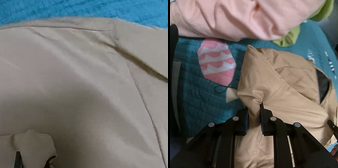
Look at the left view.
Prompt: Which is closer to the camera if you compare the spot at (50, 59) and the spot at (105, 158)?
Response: spot at (105, 158)

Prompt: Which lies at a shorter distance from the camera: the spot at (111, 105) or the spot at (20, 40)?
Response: spot at (111, 105)

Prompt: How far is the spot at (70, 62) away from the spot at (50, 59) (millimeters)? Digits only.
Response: 17

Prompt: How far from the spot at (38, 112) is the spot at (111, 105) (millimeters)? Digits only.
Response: 56

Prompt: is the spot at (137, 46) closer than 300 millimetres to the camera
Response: Yes

